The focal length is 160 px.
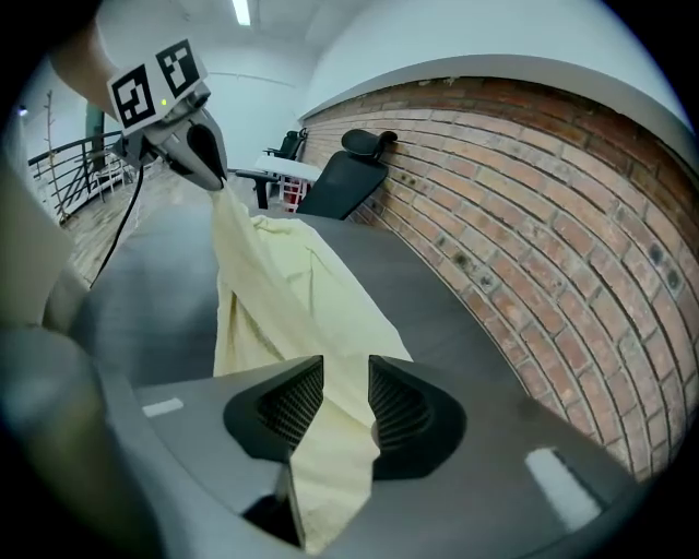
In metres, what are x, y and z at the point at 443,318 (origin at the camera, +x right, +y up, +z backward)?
(0.216, -0.096, -0.333)

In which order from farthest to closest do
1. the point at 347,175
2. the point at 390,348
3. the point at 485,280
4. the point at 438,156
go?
the point at 347,175 > the point at 438,156 > the point at 485,280 > the point at 390,348

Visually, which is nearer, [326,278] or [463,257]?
[326,278]

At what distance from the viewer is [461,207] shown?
0.418 metres

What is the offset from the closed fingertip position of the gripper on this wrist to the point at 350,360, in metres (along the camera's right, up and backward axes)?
(0.010, -0.051, -0.081)

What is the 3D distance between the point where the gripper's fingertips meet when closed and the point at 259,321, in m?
0.122

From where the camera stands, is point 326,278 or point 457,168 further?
point 457,168

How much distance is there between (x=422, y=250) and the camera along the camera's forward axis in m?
0.547

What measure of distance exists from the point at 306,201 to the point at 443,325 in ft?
2.989

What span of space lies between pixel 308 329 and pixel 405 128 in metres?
0.877

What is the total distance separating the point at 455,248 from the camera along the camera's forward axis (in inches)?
17.36

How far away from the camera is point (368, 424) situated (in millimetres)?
136

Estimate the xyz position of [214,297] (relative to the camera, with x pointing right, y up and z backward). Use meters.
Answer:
(-0.176, -0.029, -0.182)

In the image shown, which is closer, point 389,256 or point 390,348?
point 390,348

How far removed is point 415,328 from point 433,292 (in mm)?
165

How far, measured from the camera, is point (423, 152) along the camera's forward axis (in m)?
0.515

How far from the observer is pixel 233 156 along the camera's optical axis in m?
2.546

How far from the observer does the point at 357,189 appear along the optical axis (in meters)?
0.641

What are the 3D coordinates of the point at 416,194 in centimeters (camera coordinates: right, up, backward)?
(26.0, 30.5, -55.9)

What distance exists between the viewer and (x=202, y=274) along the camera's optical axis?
0.197 meters

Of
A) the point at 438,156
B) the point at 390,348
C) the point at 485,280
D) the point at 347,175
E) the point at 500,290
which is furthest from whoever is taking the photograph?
the point at 347,175

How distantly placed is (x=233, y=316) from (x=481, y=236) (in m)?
0.566

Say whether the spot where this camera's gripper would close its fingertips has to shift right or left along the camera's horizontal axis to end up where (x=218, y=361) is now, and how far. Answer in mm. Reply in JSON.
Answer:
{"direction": "left", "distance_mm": 125}

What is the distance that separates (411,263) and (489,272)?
22.3 cm

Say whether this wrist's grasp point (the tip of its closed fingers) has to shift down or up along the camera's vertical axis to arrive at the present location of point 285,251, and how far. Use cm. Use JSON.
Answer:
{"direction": "up", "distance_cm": 9.9}

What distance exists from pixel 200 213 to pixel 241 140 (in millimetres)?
3767

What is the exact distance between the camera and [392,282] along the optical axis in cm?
36.7
